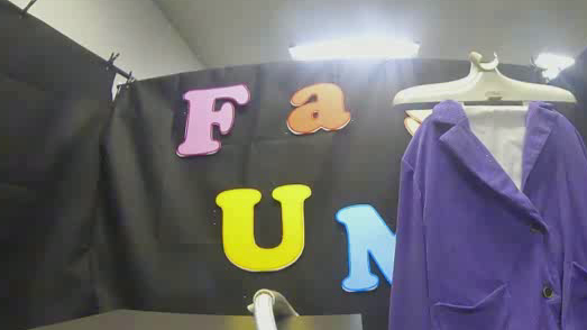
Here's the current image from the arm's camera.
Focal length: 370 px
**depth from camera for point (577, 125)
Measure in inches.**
The depth is 43.7 in.

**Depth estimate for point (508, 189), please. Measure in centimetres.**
About 52.3 cm.

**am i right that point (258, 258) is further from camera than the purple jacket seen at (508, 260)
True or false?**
True.

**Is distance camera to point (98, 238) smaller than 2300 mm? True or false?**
True.

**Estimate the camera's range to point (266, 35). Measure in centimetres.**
Close to 302.3 cm.

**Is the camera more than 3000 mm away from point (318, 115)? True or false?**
False.

